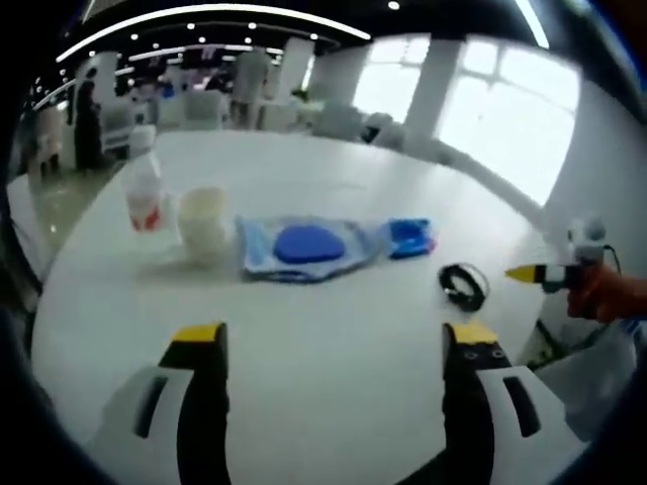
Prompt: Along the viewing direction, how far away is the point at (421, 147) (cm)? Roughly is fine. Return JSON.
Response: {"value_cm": 149}

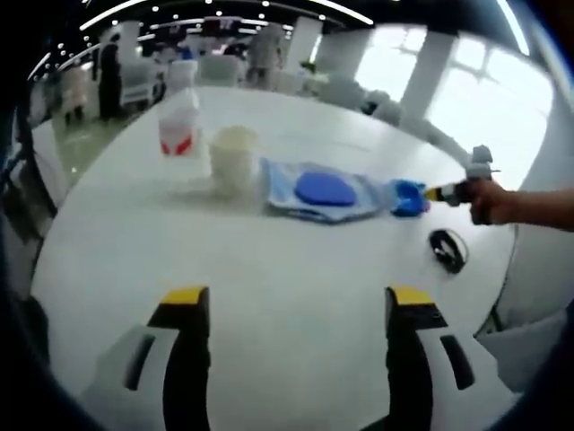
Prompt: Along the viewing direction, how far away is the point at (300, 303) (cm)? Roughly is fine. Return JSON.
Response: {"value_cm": 18}

